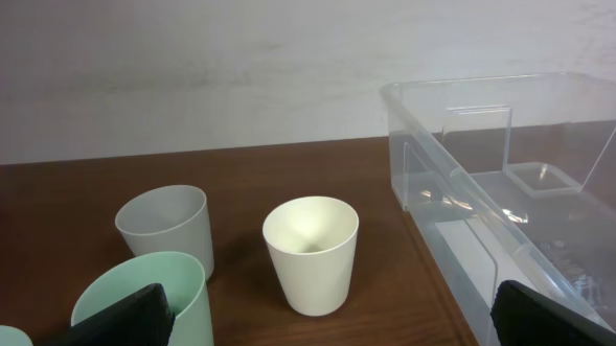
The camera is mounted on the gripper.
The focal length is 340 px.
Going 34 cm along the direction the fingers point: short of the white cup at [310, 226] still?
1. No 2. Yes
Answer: 1
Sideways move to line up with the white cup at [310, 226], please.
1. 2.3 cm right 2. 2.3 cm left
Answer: 2
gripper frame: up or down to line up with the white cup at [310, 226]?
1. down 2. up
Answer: 1
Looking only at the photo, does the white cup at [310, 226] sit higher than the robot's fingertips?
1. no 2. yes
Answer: 2
